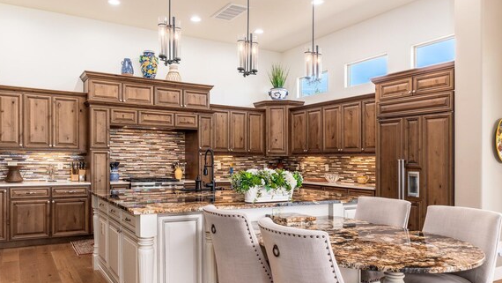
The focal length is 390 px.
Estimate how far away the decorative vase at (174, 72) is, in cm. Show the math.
Edges: (173, 63), (173, 81)
True size: about 31.6 cm
Size in the image = 81 - 63 = 18 px
Depth = focal length * true size / size in the image = 390 * 31.6 / 18 = 684.7 cm
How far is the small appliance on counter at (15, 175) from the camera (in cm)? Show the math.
Edges: (5, 178), (23, 178)
True size: about 27.7 cm
Size in the image = 23 - 5 = 18 px
Depth = focal length * true size / size in the image = 390 * 27.7 / 18 = 600.2 cm
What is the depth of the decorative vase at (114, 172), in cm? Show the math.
Edges: (114, 161), (114, 181)
True size: about 33.7 cm
Size in the image = 181 - 161 = 20 px
Depth = focal length * true size / size in the image = 390 * 33.7 / 20 = 657.2 cm
